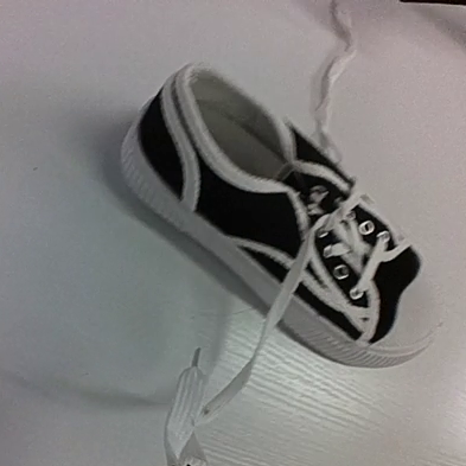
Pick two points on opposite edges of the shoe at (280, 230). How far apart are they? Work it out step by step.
Real span ≈ 8.8 cm
Opposite edges: (240, 277), (337, 167)
Apparent span = √((337 − 240)² + (277 − 167)²) = 147 px
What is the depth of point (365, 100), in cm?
31.4
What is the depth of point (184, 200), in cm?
21.5
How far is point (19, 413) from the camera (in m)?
0.223
